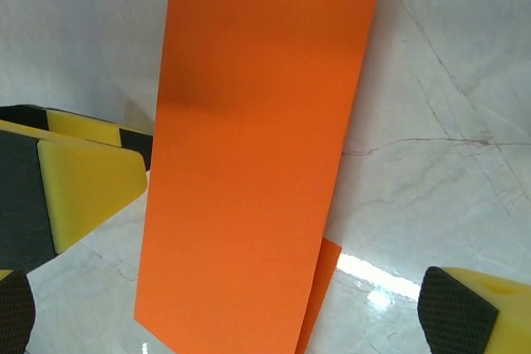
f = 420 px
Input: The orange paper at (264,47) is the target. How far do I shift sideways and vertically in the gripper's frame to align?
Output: 1.6 centimeters to the right and 3.2 centimeters up
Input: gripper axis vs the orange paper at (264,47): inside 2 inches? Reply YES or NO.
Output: YES
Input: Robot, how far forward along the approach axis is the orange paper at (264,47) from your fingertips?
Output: Around 9.1 centimeters
